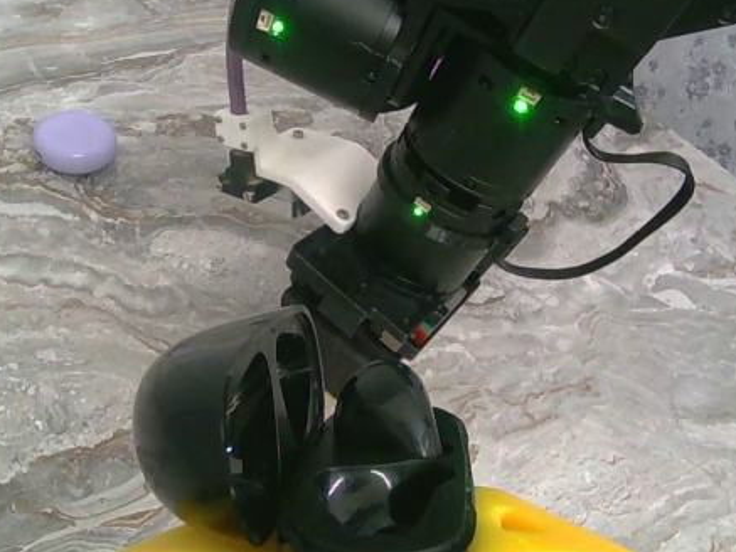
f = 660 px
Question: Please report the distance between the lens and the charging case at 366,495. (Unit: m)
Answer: Maybe 0.076 m.

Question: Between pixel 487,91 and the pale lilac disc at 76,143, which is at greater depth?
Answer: the pale lilac disc at 76,143

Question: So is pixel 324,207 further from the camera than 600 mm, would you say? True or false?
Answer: False.

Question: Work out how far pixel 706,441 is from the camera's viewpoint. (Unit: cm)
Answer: I'd estimate 40.2 cm.

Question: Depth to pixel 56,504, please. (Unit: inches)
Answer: 11.0 in.

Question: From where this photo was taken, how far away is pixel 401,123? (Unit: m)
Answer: Roughly 0.552 m from the viewpoint.

